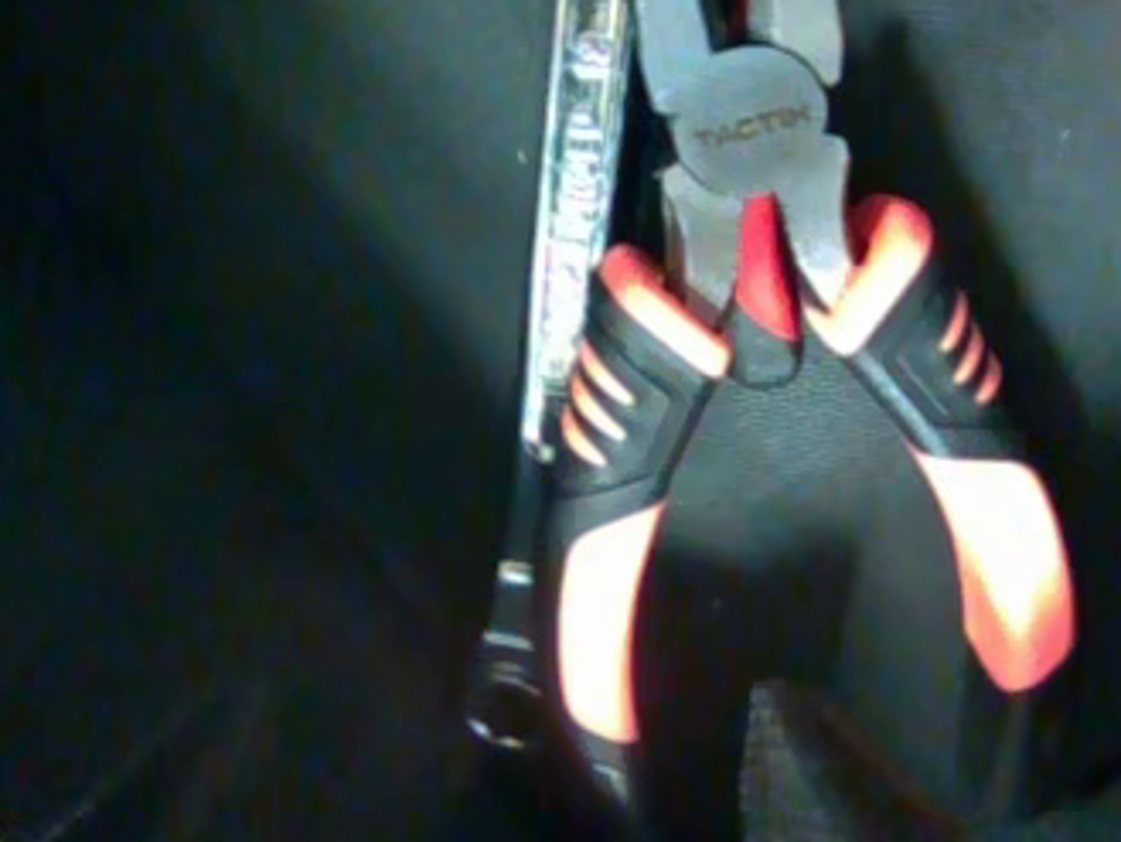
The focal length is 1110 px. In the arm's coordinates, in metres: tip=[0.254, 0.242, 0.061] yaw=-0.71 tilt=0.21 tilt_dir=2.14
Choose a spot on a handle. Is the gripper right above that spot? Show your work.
Handle: at (649, 352)
Where the gripper would land: (581, 488)
Offset right in the image: about 0.008 m
Offset up in the image: about 0.019 m
Image right, in the arm's axes = (cos(yaw), sin(yaw)) = (cos(-0.71), sin(-0.71)) = (0.758, -0.652)
Image up, in the arm's axes = (-sin(yaw), cos(yaw)) = (0.652, 0.758)
Move = offset right * image right + offset up * image up = 0.008 * (0.758, -0.652) + 0.019 * (0.652, 0.758) = (0.018, 0.009) m
New position = tip + move = (0.254, 0.242) + (0.018, 0.009) = (0.272, 0.251) m
Length of the move = sqrt(0.018^2 + 0.009^2) = 0.02012 m
Lined up (within 0.02 m)? 0.02012 >= 0.02, so no
